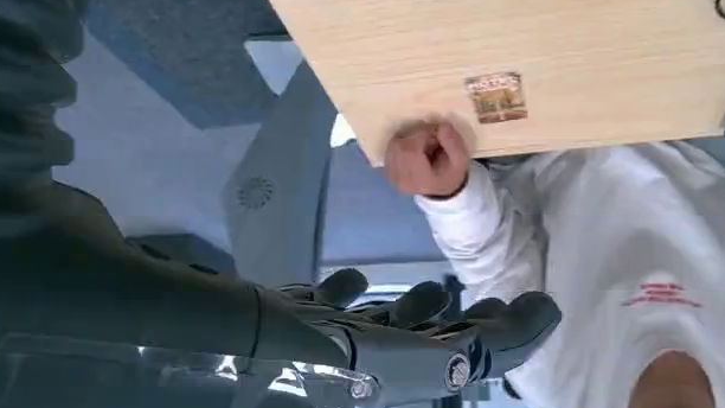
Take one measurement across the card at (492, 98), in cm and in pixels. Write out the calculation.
Physical size: about 5.4 cm
Edge pixels: (471, 103), (522, 92)
Size in pixels = sqrt((522 - 471)^2 + (103 - 92)^2) = 52 px
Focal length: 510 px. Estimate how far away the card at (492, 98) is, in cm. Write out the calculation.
Distance from the camera = focal length * physical size / size in pixels = 510 * 5.4 / 52 = 53.0 cm
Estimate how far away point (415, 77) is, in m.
0.506
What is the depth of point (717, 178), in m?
0.910
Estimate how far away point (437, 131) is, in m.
0.568
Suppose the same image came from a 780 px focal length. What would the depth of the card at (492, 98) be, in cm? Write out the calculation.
Distance from the camera = focal length * physical size / size in pixels = 780 * 5.4 / 52 = 81.0 cm
